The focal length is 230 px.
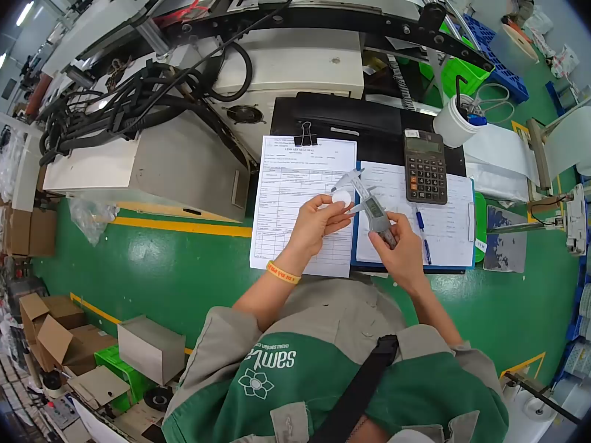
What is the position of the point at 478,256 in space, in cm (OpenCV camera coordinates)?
(83.7, 15.8, 78.5)

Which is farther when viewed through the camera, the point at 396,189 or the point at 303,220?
the point at 396,189

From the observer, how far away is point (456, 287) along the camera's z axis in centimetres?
115.3

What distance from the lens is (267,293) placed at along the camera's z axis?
0.34 m

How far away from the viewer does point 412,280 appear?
31.7 cm

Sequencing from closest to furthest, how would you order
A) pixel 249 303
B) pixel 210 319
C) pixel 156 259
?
1. pixel 210 319
2. pixel 249 303
3. pixel 156 259

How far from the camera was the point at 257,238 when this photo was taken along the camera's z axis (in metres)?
0.48

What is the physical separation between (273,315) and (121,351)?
1.53 meters

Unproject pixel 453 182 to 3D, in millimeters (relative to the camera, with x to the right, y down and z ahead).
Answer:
(376, -94, 444)

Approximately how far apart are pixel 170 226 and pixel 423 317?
1460mm

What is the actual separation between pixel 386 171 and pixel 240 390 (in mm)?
477

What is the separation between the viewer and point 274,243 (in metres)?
0.47

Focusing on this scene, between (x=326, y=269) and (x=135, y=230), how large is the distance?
1.63 metres

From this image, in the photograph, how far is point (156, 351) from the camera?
92.7 cm

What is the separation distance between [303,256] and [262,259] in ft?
0.50

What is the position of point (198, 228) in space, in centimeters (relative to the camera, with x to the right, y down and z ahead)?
(-58.8, 4.2, 130.2)

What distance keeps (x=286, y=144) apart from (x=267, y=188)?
0.11 metres

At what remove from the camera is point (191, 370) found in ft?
0.62

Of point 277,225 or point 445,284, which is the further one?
point 445,284

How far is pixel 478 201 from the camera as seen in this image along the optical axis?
0.77 meters

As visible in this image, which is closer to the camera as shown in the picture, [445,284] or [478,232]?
[478,232]

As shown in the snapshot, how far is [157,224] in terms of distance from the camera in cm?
137.3

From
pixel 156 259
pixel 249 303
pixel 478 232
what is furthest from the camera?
pixel 156 259
